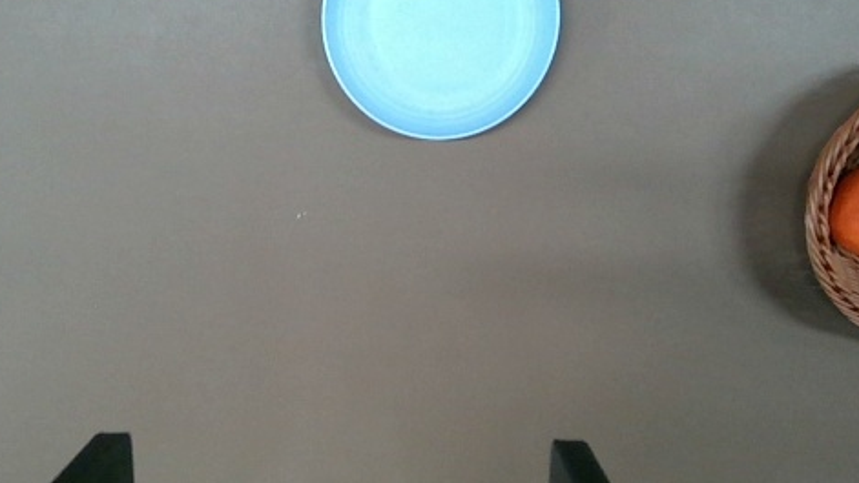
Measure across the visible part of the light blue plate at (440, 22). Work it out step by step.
Actual span: about 19.7 cm
Edge pixels: (323, 18), (558, 18)
Span in the image = 558 - 323 = 235 px
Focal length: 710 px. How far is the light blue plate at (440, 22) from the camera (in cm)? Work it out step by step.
Distance = focal length * actual span / span in the image = 710 * 19.7 / 235 = 59.5 cm
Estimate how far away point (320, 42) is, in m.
0.62
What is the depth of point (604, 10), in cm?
60.4
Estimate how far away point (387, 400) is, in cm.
68.9
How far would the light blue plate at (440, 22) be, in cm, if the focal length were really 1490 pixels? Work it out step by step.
Distance = focal length * actual span / span in the image = 1490 * 19.7 / 235 = 124.9 cm
